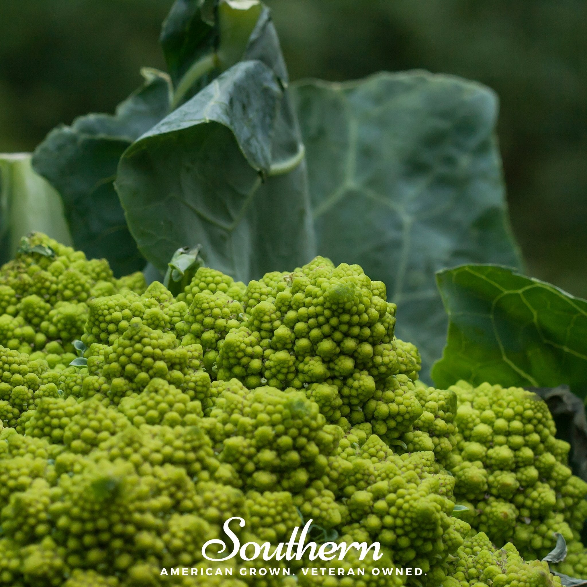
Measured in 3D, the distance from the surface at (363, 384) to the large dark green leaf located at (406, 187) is 13.1 cm.
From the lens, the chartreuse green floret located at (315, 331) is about 21.4 cm away.
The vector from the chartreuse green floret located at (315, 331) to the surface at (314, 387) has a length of 1.3 cm.
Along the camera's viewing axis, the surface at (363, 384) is 21.5 cm out.
